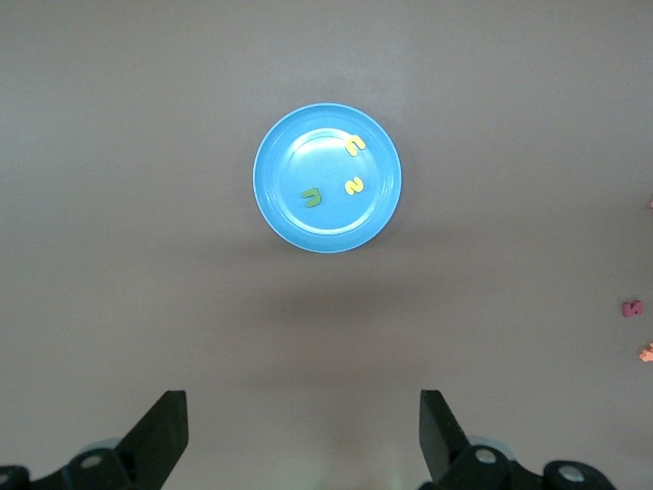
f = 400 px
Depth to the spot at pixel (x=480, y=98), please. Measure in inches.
20.5 in
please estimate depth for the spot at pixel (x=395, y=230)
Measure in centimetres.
56.1 cm
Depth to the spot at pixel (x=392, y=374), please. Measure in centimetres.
60.8 cm
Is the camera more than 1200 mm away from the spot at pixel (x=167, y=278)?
no
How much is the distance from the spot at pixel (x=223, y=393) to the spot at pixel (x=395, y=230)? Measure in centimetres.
36.7 cm
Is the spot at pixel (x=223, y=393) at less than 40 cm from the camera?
no
